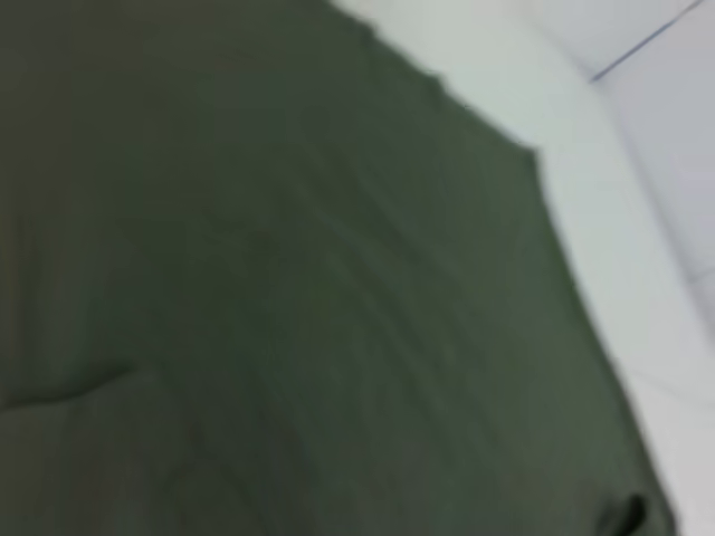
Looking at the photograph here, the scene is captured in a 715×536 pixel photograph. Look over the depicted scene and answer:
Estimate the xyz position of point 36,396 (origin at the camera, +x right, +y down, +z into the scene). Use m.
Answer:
(-0.104, 0.042, 0.229)

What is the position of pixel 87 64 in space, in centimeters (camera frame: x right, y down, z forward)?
(-12.5, -9.9, 32.7)

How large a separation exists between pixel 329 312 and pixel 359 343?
0.94 inches

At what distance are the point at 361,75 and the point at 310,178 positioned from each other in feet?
0.529

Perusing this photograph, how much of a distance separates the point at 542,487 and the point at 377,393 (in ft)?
0.459

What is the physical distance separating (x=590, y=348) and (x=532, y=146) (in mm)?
263

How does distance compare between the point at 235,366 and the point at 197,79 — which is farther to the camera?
the point at 197,79

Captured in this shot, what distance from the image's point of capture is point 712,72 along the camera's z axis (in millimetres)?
980

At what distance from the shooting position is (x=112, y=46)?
34.6 centimetres

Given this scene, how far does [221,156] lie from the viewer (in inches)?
14.25

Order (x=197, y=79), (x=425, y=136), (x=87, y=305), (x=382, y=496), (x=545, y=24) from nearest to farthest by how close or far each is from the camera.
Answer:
(x=87, y=305) → (x=382, y=496) → (x=197, y=79) → (x=425, y=136) → (x=545, y=24)

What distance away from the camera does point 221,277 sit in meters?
0.317

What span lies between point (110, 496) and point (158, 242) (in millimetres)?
113

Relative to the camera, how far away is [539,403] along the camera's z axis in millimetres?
470

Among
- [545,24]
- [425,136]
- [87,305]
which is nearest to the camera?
[87,305]

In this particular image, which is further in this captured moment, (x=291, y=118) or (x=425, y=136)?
(x=425, y=136)

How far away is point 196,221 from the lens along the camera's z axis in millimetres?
324

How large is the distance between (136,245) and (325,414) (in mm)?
115

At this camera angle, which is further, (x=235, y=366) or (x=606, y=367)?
(x=606, y=367)

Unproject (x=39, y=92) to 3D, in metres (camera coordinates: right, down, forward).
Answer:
(-0.134, -0.078, 0.298)

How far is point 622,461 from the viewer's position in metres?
0.511

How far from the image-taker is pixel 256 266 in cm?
33.8

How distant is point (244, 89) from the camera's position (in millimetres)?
410
